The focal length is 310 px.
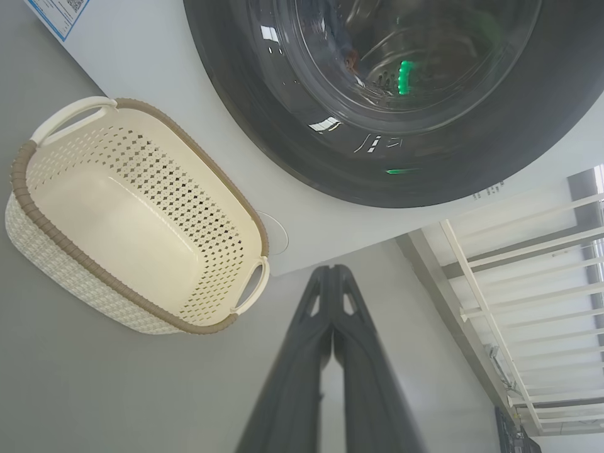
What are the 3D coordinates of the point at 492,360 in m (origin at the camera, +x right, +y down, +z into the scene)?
(1.263, 0.901, 1.888)

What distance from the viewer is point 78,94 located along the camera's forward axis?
491mm

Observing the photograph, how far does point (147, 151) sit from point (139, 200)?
0.089 meters

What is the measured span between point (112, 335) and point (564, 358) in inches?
93.36

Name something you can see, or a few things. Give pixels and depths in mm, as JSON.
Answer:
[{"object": "washing machine", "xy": [145, 56], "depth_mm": 434}, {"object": "basket", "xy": [145, 164], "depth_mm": 479}, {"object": "grey floor", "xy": [32, 391], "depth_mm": 342}]

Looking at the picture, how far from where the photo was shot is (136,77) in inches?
18.04

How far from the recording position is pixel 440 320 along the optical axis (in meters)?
1.594

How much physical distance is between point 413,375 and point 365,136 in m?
1.003

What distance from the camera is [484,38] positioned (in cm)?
30.9

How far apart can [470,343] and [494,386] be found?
459 mm

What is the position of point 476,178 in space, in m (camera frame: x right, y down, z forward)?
(0.217, -0.058, 0.355)

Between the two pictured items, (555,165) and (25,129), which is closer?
(555,165)

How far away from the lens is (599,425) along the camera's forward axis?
191.8 centimetres

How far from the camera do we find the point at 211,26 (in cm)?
35.2

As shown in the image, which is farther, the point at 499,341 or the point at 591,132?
the point at 499,341

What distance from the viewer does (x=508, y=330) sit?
170.8cm

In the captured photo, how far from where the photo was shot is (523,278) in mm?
1474

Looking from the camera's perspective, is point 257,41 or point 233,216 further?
point 233,216
